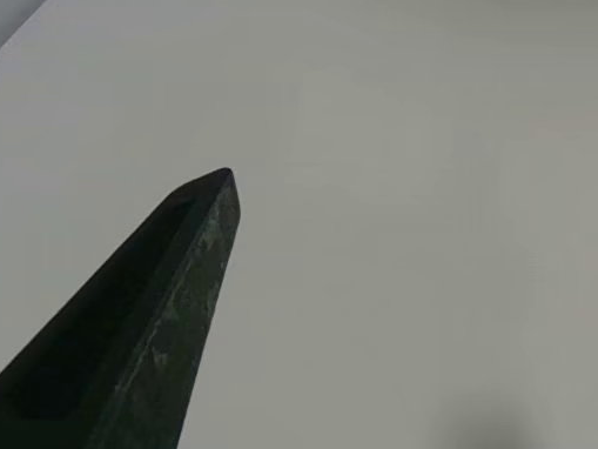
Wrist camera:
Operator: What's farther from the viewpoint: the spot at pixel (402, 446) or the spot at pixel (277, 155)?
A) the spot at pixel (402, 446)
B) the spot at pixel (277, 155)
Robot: B
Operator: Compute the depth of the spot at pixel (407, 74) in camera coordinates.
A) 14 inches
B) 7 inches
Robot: A
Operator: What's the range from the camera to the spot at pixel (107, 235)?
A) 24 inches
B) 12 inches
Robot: B
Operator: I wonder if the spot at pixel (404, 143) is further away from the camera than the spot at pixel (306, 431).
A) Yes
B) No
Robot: A
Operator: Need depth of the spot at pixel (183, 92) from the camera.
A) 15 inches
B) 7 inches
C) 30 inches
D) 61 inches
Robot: A
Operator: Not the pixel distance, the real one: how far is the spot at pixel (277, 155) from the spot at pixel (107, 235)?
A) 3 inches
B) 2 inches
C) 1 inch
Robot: A
